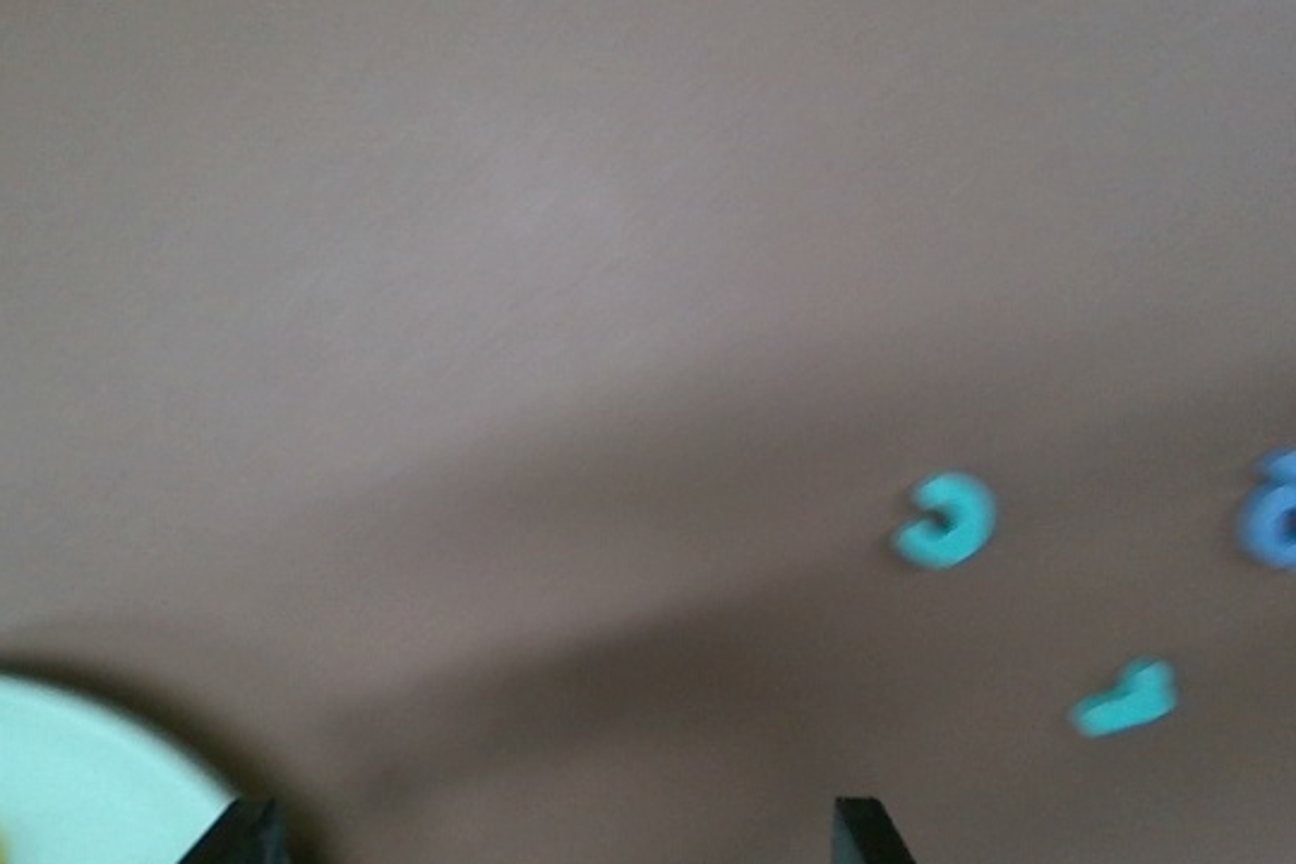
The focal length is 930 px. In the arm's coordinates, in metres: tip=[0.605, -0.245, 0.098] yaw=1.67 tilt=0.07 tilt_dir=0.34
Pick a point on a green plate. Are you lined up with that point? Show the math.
Green plate: pixel (92, 802)
Spot straight below the gripper: (577, 625)
Offset right in the image ≈ -0.140 m
Offset up in the image ≈ -0.046 m
Image right, in the arm's axes = (cos(yaw), sin(yaw)) = (cos(1.67), sin(1.67)) = (-0.099, 0.995)
Image up, in the arm's axes = (-sin(yaw), cos(yaw)) = (-0.995, -0.099)
Move = offset right × image right + offset up × image up = -0.140 × (-0.099, 0.995) + (-0.046) × (-0.995, -0.099) = (0.060, -0.135) m
Goal = tip + move = (0.605, -0.245) + (0.060, -0.135) = (0.665, -0.380) m
Length of the move = √(0.060² + (-0.135)²) = 0.148 m
Lined up (within 0.02 m)? 0.148 ≥ 0.02, so no
